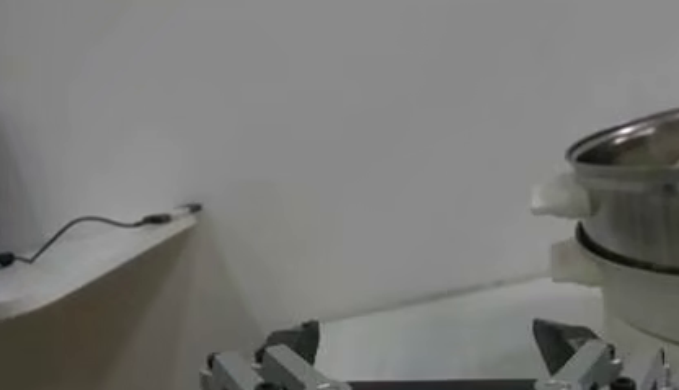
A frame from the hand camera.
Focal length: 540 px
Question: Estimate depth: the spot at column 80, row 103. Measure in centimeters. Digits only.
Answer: 83.5

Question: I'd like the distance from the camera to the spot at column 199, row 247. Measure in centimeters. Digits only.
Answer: 84.7

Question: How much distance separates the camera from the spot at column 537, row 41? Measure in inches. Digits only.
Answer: 27.3

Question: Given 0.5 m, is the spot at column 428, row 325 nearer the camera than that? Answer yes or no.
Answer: No.

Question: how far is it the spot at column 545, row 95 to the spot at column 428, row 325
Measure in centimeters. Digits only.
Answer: 35.0

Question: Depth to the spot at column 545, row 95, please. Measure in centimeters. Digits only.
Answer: 70.6

